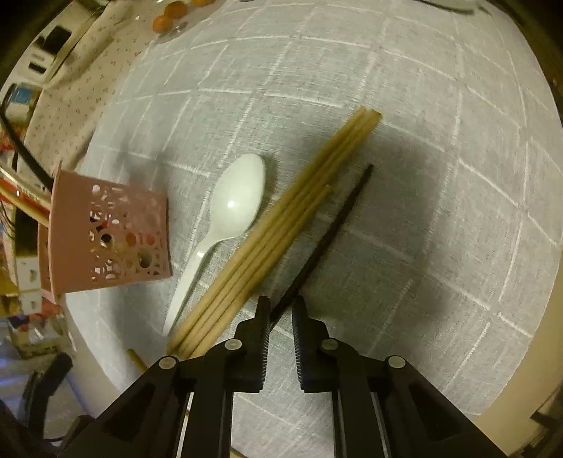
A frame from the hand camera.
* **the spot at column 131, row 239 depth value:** 122 mm
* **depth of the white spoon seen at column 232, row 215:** 121 mm
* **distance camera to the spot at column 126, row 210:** 118 mm
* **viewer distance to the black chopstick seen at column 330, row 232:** 117 mm
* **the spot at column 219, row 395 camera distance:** 53 mm
